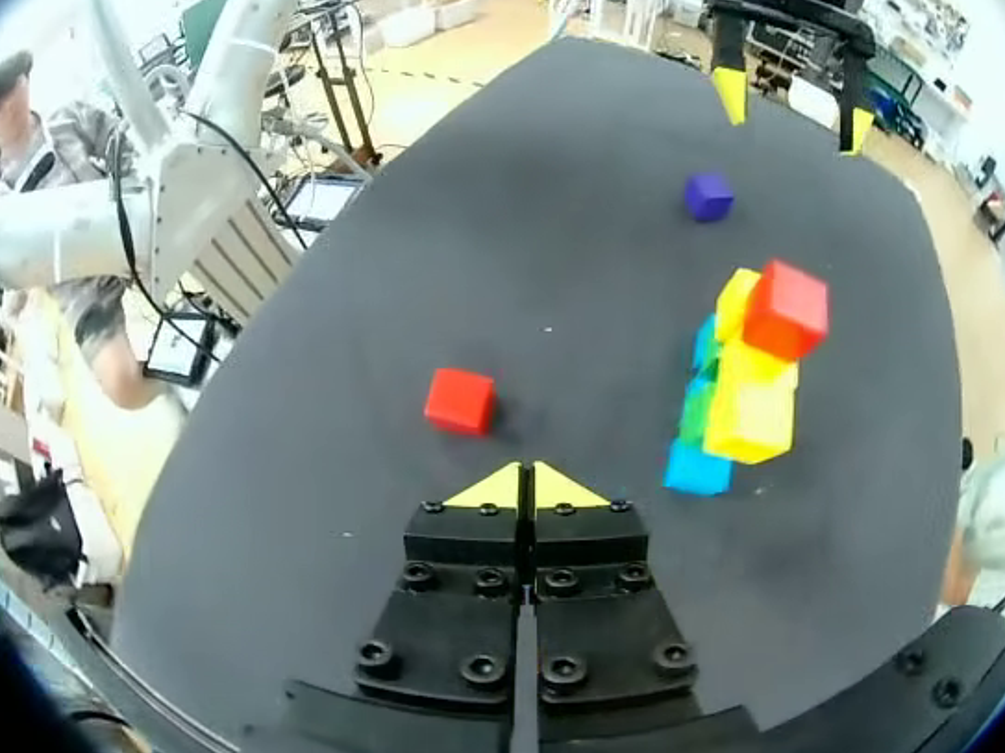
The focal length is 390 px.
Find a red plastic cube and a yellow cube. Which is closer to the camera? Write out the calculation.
Red plastic cube: at (461, 398), depth ≈ 20.5 cm
Yellow cube: at (733, 300), depth ≈ 18.1 cm
Depths: 18.1 < 20.5
Closer to the camera: yellow cube
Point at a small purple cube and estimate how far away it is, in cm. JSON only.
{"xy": [707, 191], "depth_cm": 29.8}
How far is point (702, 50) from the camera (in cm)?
216.8
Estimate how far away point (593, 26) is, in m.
2.03
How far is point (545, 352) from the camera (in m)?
0.25
